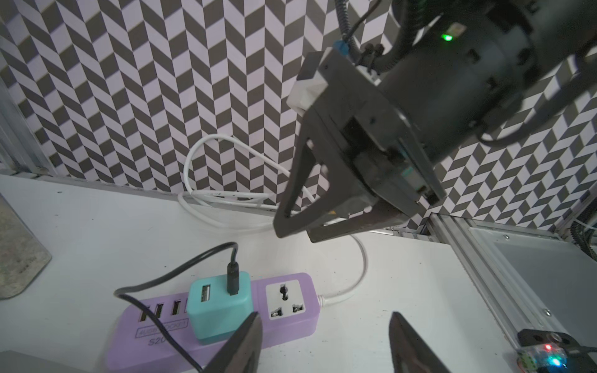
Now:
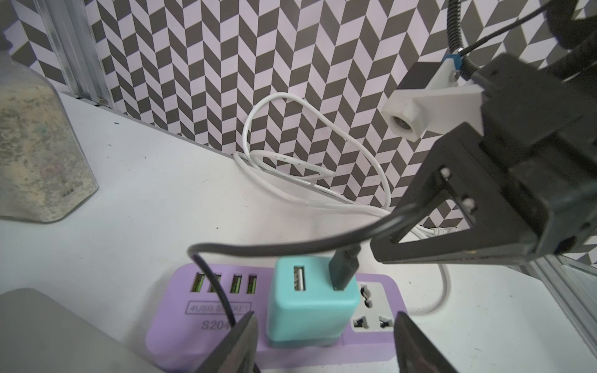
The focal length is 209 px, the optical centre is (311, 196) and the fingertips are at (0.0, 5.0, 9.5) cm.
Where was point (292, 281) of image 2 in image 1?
[200, 296]
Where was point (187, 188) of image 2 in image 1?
[135, 238]
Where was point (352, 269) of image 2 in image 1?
[235, 279]
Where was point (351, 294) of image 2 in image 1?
[243, 295]
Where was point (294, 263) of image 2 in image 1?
[203, 284]
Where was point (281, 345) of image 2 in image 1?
[211, 341]
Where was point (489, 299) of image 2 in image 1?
[401, 270]
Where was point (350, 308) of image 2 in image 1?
[244, 304]
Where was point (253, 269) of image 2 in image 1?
[185, 294]
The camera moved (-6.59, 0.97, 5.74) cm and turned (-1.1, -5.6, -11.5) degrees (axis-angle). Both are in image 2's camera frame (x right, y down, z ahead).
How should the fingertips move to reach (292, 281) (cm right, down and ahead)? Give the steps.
Same point in image 1: (200, 296)
Lens distortion: small
Corrected for the turn = (200, 296) rotated by (1.1, 5.6, 11.5) degrees = (210, 266)
Disparity in x = 210 − 292 = -82 px
Pixels from centre = 210 − 311 = -101 px
Depth = (focal length × move right − pixels from centre × move ahead) / disparity = (209 × (-6.59) − (-101) × 5.74) / (-82) = (-1377.31 − (-579.74)) / (-82) = -797.57 / (-82) = 9.7 cm
Right of the camera ≈ -0.9 cm
Down from the camera ≈ 3.7 cm
Offset = (right, down, depth) − fingertips = (-0.9, 3.7, 9.7) − (0.0, 5.0, 9.5) = (-0.9, -1.3, 0.2) cm
Between the fingers? maybe
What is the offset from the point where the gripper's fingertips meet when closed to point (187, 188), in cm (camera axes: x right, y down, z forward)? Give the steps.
Same point in image 1: (135, 238)
Lens distortion: small
Corrected for the turn = (135, 238) rotated by (1.1, 5.6, 11.5) degrees = (164, 200)
Disparity in x = 164 − 187 = -23 px
Pixels from centre = 164 − 311 = -147 px
Depth = (focal length × move right − pixels from centre × move ahead) / disparity = (209 × (-6.59) − (-147) × 5.74) / (-23) = (-1377.31 − (-843.78)) / (-23) = -533.53 / (-23) = 23.2 cm
Right of the camera = (x − centre x) × depth / focal length = (187 − 311) × 23.2 / 209 = -13.8 cm
Down from the camera = (y − centre y) × depth / focal length = (188 − 196) × 23.2 / 209 = -0.9 cm
Offset = (right, down, depth) − fingertips = (-13.8, -0.9, 23.2) − (0.0, 5.0, 9.5) = (-13.8, -5.9, 13.7) cm
Between the fingers? no
